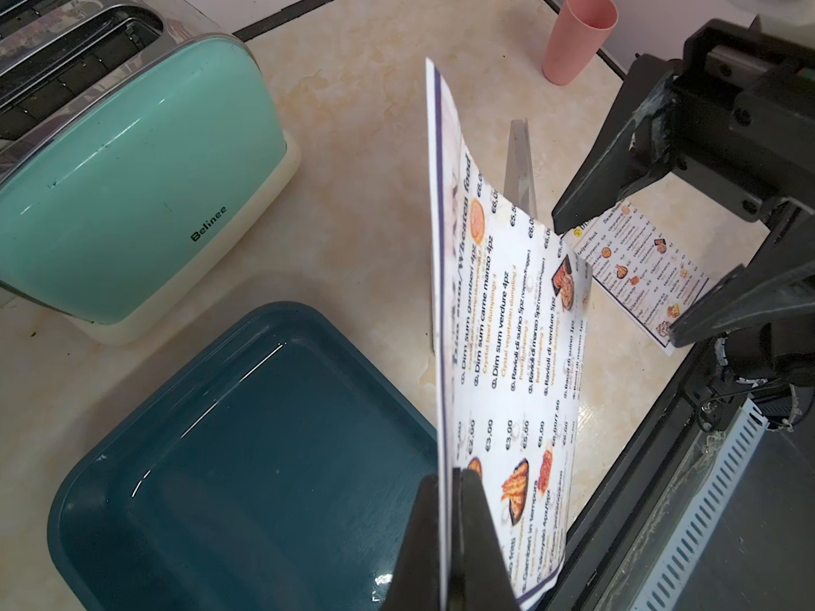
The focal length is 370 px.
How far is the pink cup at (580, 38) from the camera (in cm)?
52.2
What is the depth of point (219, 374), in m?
0.362
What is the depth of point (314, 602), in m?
0.348
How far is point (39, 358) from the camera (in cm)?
36.2
